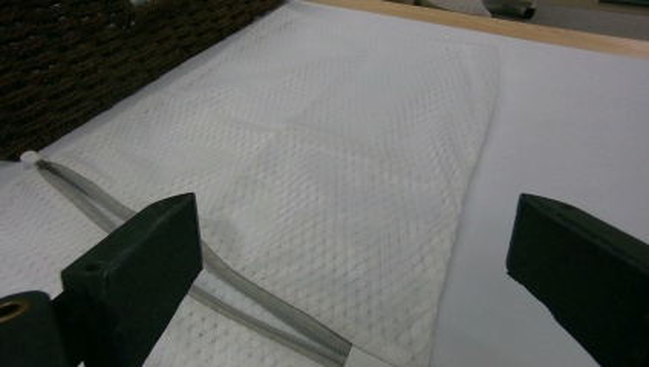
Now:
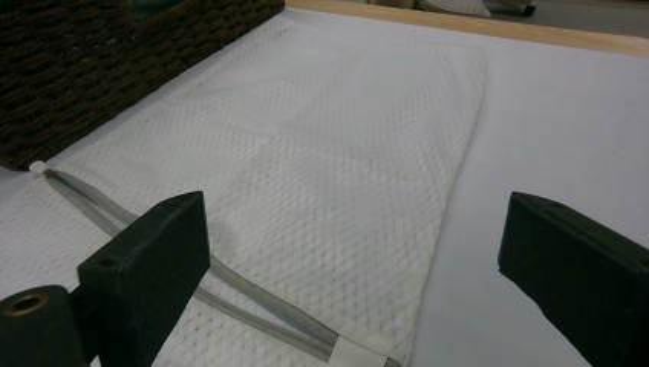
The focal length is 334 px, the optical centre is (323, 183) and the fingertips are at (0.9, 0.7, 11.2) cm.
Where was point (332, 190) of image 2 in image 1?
[343, 190]
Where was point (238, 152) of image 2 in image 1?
[242, 147]
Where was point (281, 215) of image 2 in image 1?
[288, 214]
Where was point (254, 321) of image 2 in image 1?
[262, 328]
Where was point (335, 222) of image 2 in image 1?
[346, 224]
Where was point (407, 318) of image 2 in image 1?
[424, 328]
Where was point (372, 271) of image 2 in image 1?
[386, 277]
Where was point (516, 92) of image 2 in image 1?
[529, 93]
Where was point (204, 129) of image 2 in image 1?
[206, 122]
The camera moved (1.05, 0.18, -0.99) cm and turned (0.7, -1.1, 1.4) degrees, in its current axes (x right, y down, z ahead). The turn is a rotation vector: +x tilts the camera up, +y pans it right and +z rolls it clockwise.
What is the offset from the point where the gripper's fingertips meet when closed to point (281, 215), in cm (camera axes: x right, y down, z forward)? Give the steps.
Same point in image 1: (288, 214)
Lens distortion: small, but there's too little parallax to triangulate reliably
Depth by eye ≈ 21.2 cm
Right of the camera = (x − centre x) × depth ÷ focal length = (281 − 323) × 21.2 ÷ 334 = -2.7 cm
Down from the camera = (y − centre y) × depth ÷ focal length = (215 − 183) × 21.2 ÷ 334 = 2.0 cm
From the fingertips = (right, down, depth) − fingertips = (-2.7, 2.0, 21.2) − (0.9, 0.7, 11.2) = (-3.6, 1.3, 10.0) cm
Would closing now pinch that exact spot? no
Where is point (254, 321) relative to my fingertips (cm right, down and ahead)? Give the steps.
Same point in image 1: (262, 328)
Lens distortion: small
With the camera's turn undone = (262, 328) rotated by (-0.7, 1.1, -1.4) degrees = (272, 334)
Shift in x = 272 − 254 = 18 px
Pixels from centre = 272 − 323 = -51 px
Depth = (focal length × move right − pixels from centre × move ahead) ÷ shift = (334 × 1.05 − (-51) × (-0.99)) ÷ 18 = (350.7 − 50.49) ÷ 18 = 300.21 ÷ 18 = 16.7 cm
Right of the camera = (x − centre x) × depth ÷ focal length = (254 − 323) × 16.7 ÷ 334 = -3.4 cm
Down from the camera = (y − centre y) × depth ÷ focal length = (321 − 183) × 16.7 ÷ 334 = 6.9 cm
From the fingertips = (right, down, depth) − fingertips = (-3.4, 6.9, 16.7) − (0.9, 0.7, 11.2) = (-4.3, 6.2, 5.5) cm
Would closing now pinch that exact spot? no
